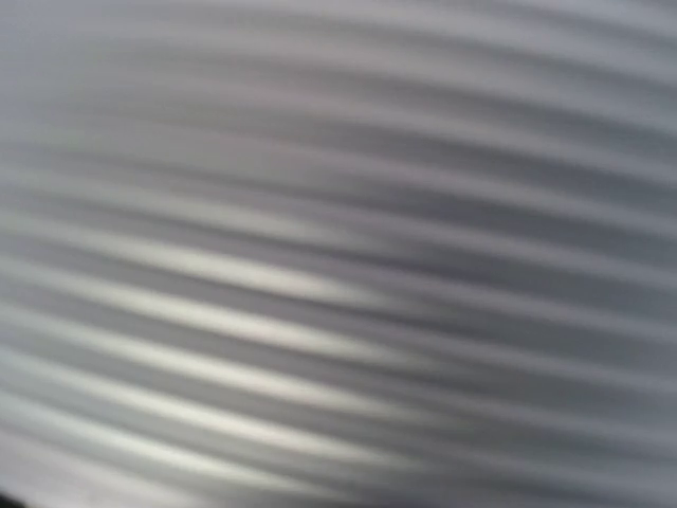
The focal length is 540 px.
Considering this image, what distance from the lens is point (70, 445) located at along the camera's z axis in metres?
0.11

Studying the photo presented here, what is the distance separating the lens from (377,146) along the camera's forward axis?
93 millimetres

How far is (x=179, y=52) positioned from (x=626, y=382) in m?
0.10

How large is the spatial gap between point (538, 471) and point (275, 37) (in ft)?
0.31

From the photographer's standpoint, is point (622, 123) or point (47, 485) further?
point (47, 485)

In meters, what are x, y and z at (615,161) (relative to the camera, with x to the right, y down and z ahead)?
(0.050, -0.016, 0.088)

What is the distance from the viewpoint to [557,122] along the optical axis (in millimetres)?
89

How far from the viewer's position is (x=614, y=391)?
0.296ft

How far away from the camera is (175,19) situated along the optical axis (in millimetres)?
96

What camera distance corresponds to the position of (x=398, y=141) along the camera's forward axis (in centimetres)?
9.2

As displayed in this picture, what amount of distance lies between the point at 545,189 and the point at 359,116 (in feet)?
0.11

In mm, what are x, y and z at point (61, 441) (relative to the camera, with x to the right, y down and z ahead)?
(-61, 42, 109)

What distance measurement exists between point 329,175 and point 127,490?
0.264ft

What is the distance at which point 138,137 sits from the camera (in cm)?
9.9

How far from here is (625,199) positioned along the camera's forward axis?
0.288ft

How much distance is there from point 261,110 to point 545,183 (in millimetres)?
52

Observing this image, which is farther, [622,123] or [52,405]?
[52,405]

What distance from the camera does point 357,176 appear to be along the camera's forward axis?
0.308 feet

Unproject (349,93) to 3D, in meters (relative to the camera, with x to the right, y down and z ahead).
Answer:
(0.003, -0.028, 0.093)

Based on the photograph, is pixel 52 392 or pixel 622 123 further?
pixel 52 392
